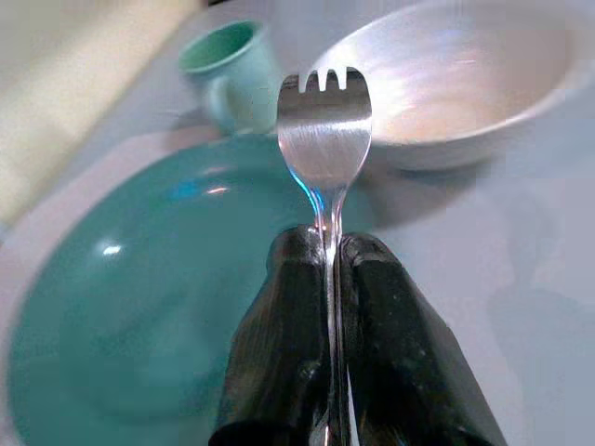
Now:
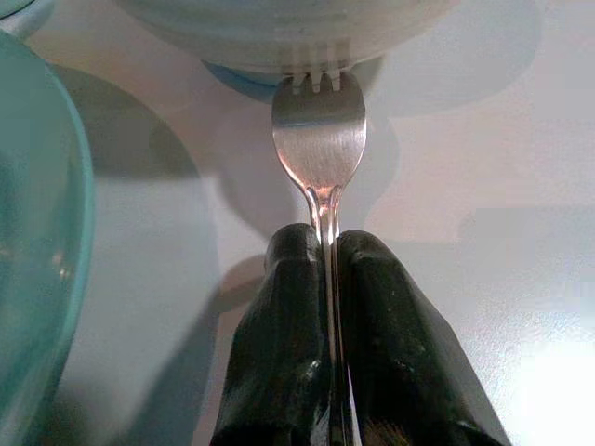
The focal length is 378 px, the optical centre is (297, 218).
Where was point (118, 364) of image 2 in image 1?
hidden
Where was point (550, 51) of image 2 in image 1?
out of view
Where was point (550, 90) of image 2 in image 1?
out of view
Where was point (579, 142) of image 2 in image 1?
out of view
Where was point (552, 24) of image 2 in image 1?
out of view
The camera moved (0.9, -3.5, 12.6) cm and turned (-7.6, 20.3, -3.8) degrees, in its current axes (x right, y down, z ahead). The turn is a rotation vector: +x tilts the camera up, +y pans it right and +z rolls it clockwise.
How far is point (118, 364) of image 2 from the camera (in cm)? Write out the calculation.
Match in image 1: hidden, so can't triangulate
Estimated depth ≈ 10.3 cm
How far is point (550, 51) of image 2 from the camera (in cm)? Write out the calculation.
Match in image 1: out of view, so can't triangulate
Estimated depth ≈ 14.2 cm
